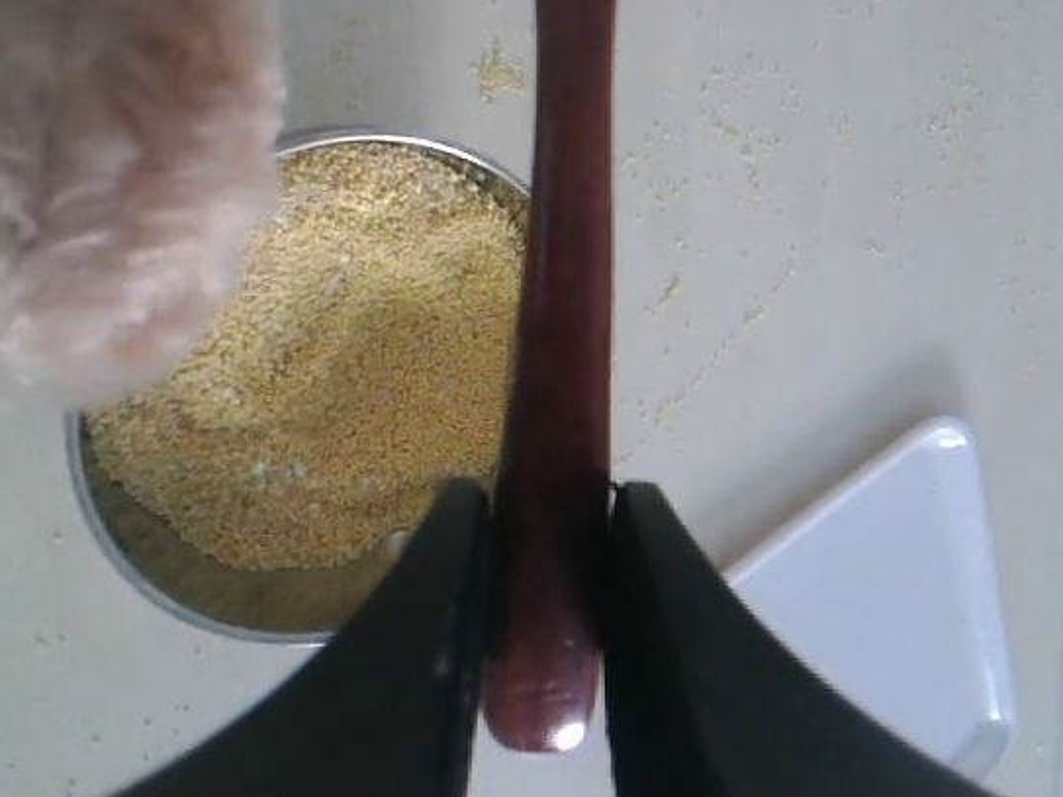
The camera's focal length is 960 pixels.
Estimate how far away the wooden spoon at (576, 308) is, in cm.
10.7
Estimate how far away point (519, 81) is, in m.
0.319
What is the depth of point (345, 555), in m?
0.285
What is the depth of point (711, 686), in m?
0.075
